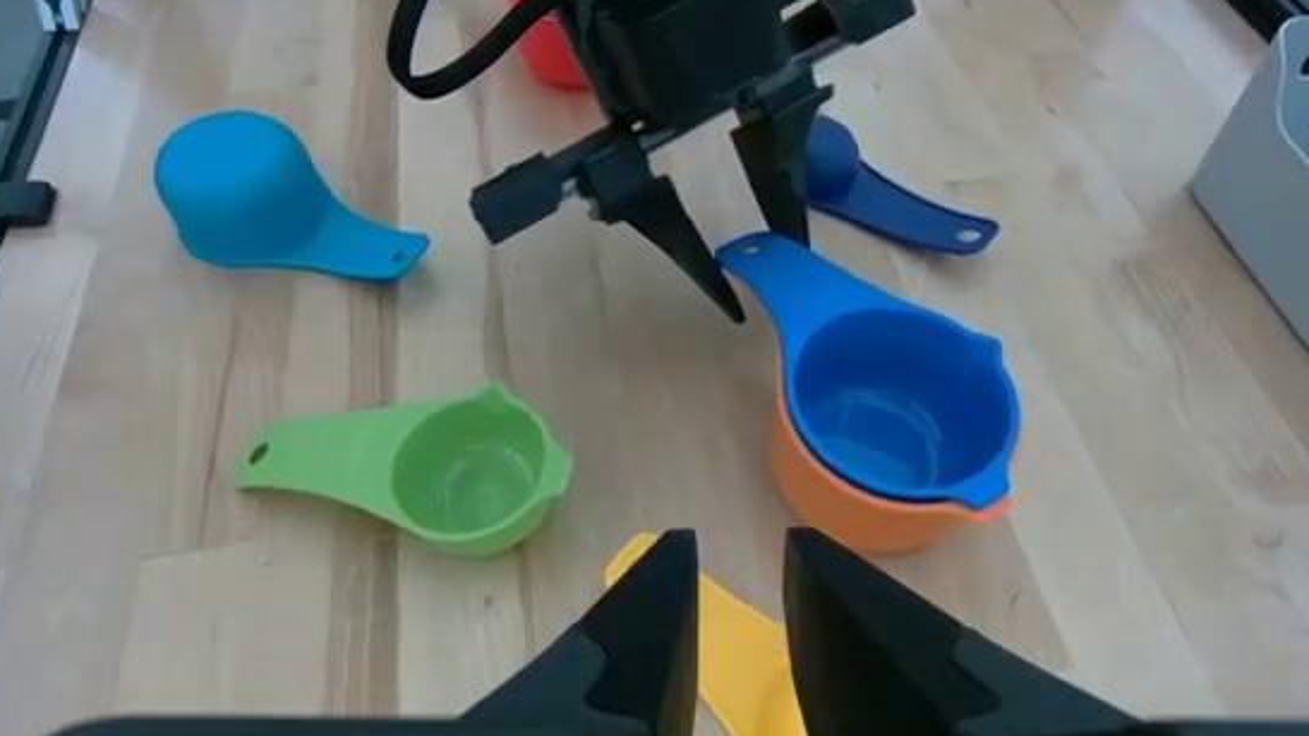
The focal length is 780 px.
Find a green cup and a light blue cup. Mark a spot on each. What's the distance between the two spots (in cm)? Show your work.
Green cup: at (451, 468), depth: about 29.5 cm
Light blue cup: at (255, 207), depth: about 34.2 cm
Offset across the image: about 15.1 cm
Depth offset = 34.2 - 29.5 = 4.7 cm
Total distance = sqrt(offset across the image^2 + depth offset^2) = sqrt(15.1^2 + 4.7^2) = 15.8 cm
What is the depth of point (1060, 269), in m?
0.375
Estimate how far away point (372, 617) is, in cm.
27.4
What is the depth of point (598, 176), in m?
0.276
